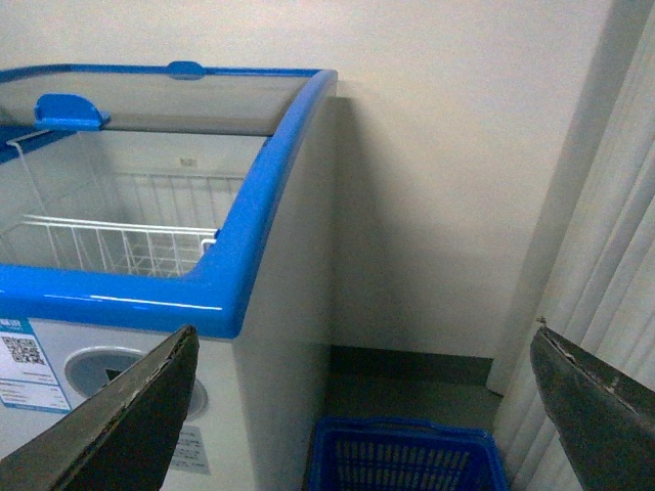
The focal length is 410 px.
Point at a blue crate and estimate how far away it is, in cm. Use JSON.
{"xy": [379, 454], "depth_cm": 78.0}
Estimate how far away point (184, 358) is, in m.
0.089
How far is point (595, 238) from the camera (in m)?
0.555
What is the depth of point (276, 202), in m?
0.352
